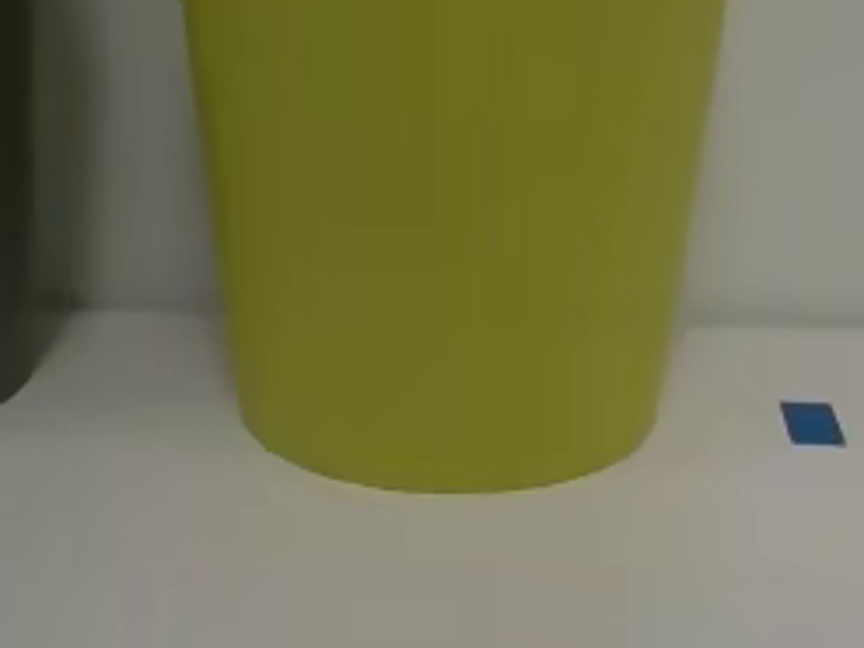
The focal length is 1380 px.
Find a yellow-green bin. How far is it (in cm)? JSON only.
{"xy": [452, 85], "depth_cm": 40.8}
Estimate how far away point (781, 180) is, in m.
0.591
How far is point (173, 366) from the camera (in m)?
0.582
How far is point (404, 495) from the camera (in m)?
0.465
